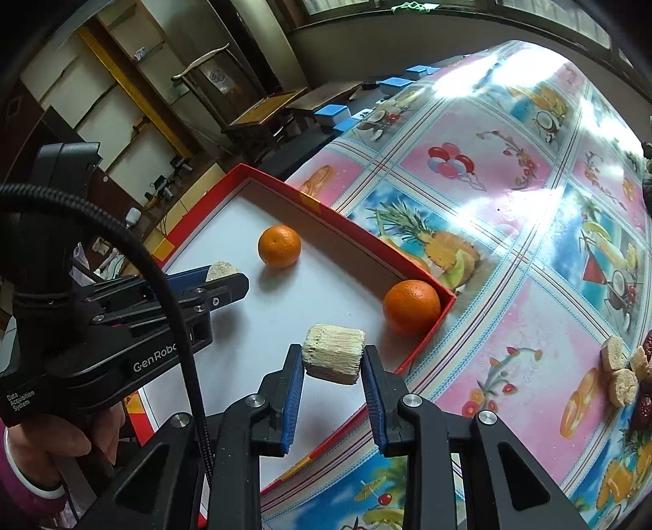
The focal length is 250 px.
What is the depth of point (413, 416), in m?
0.069
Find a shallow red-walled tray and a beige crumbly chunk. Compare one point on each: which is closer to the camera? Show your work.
Shallow red-walled tray: pixel (342, 274), depth ≈ 18.6 cm
Beige crumbly chunk: pixel (331, 352), depth ≈ 11.4 cm
Depths: 11.4 < 18.6
Answer: beige crumbly chunk
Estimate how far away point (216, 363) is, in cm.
18.6
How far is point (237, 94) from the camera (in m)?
1.147
